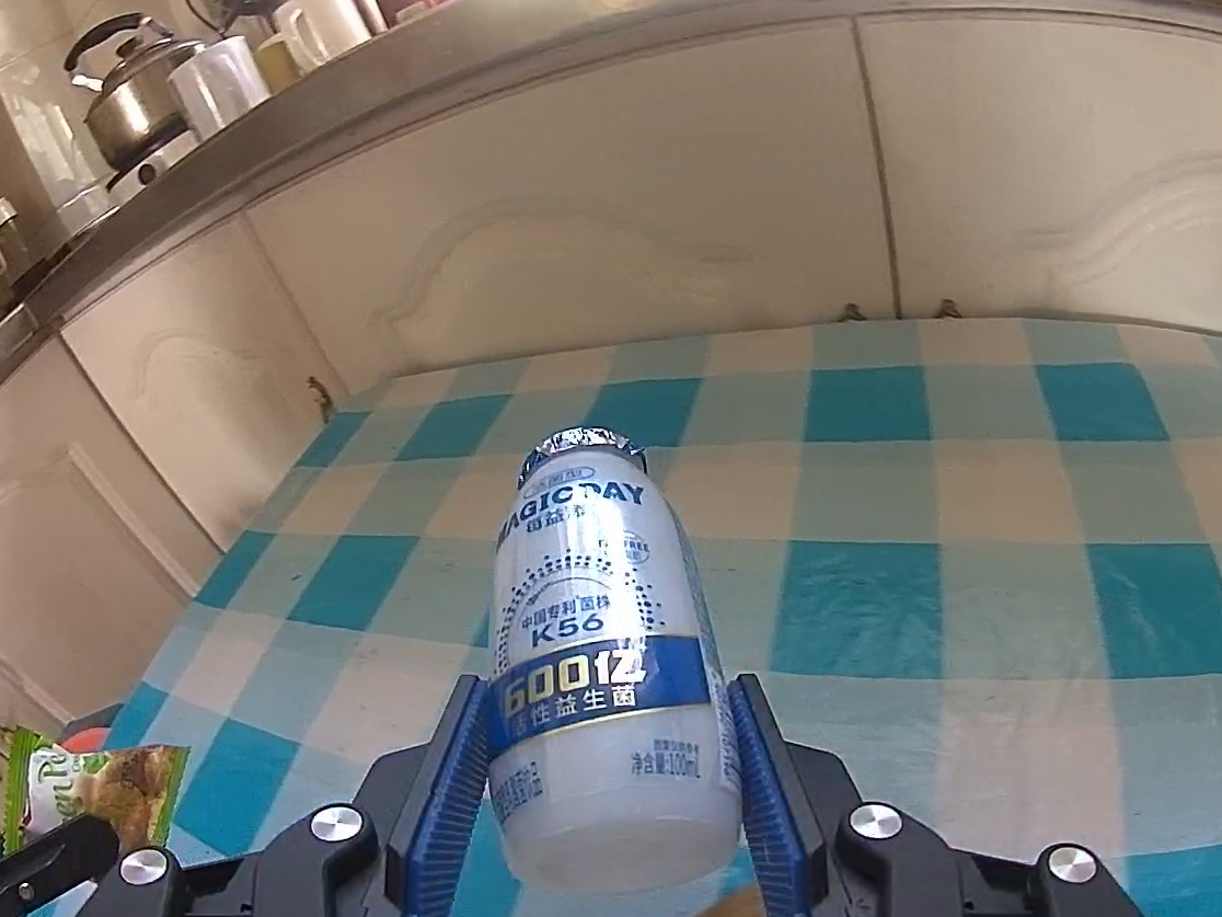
How much is the width of the small bottle (m)? Answer in JSON. Answer: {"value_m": 0.037}
